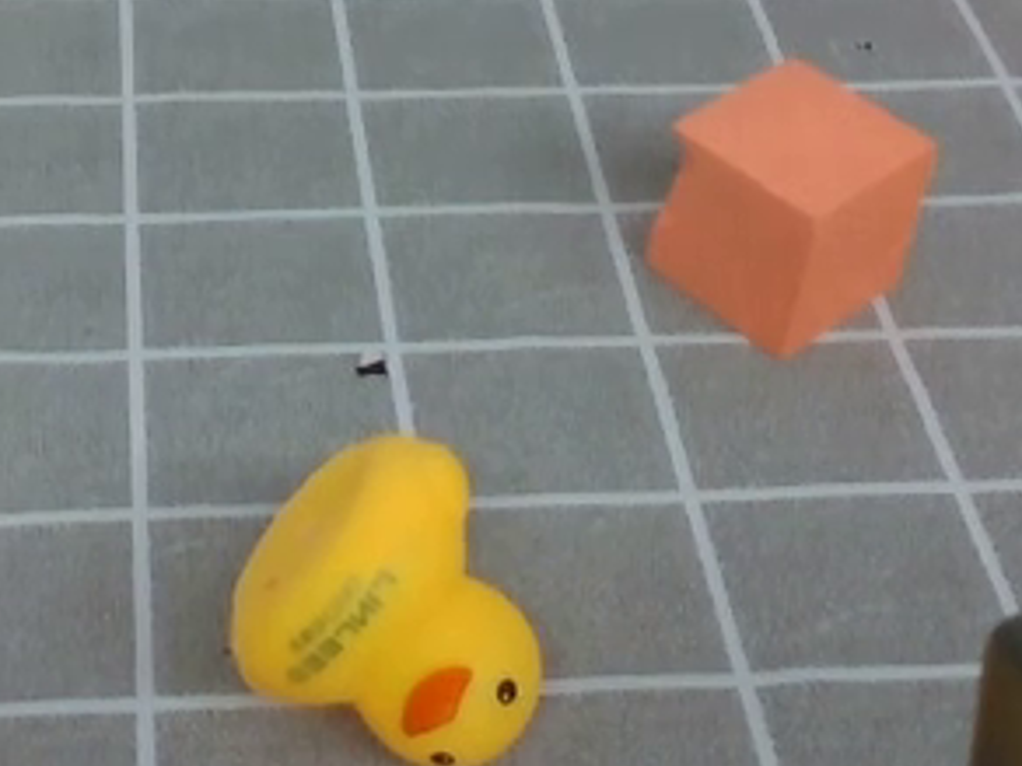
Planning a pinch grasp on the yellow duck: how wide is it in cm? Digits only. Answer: 4.9
